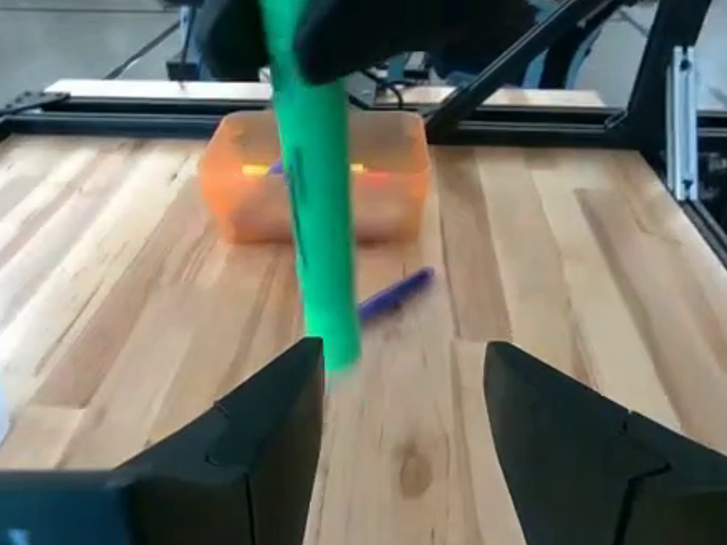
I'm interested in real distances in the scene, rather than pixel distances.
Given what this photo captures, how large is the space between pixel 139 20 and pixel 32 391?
4762mm

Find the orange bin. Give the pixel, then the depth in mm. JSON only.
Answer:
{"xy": [393, 201], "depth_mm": 431}

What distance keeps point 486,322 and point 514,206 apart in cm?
16.7

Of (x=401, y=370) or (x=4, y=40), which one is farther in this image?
(x=4, y=40)

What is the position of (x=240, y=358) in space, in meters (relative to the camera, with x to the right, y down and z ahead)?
(-0.081, 0.057, 0.355)

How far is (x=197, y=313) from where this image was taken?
0.389 m

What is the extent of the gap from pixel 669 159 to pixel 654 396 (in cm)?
31.0

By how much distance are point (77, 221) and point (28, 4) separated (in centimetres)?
558.2

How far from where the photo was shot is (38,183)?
1.786 feet

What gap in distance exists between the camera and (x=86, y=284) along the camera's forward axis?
16.42 inches

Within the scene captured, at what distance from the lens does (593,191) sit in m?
0.528

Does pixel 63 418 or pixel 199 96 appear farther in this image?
pixel 199 96

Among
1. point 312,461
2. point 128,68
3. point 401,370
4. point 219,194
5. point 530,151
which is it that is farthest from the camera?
point 128,68

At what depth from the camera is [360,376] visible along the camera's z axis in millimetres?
343

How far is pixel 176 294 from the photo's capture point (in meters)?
0.408

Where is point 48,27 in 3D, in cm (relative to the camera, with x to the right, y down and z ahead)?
(-247.5, -192.8, 420.4)

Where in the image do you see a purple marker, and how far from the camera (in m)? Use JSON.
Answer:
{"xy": [393, 294], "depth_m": 0.398}

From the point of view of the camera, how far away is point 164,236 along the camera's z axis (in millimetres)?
469

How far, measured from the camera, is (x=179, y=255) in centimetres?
44.6
